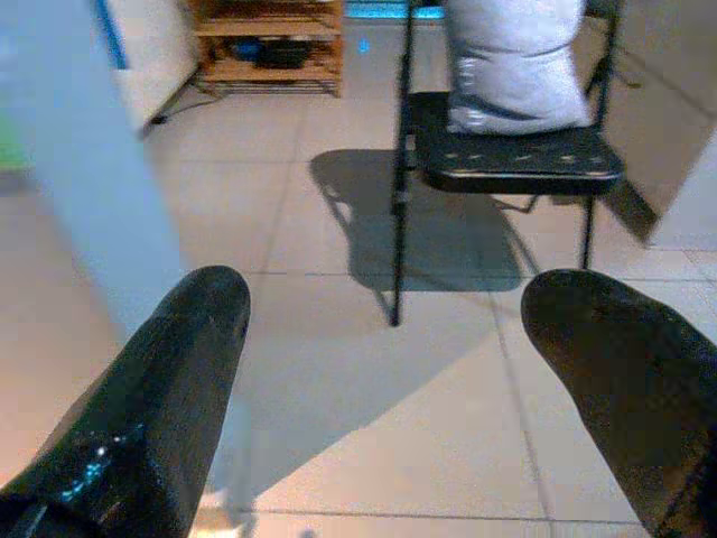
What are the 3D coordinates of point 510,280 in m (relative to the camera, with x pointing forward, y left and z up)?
(1.055, -0.354, -0.038)

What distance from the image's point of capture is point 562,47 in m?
0.810

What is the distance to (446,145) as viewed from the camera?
0.823 meters

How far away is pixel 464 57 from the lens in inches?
31.83

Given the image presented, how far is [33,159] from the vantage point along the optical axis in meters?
0.287

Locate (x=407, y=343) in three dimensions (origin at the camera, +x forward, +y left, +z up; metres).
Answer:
(0.930, -0.101, -0.162)

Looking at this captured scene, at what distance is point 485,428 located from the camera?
801mm

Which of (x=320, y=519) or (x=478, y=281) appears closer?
(x=320, y=519)

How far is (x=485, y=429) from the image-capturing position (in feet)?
2.623

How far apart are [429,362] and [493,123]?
1.525 ft

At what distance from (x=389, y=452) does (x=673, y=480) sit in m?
0.761

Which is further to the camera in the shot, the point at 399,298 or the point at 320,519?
the point at 399,298

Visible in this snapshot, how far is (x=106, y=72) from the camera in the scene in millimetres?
370

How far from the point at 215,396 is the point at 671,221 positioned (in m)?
1.259

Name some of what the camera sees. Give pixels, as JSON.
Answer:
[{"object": "black chair", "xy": [503, 156]}]

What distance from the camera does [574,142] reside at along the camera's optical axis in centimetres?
81.4

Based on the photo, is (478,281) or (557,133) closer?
(557,133)

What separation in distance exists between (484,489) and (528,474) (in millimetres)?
80
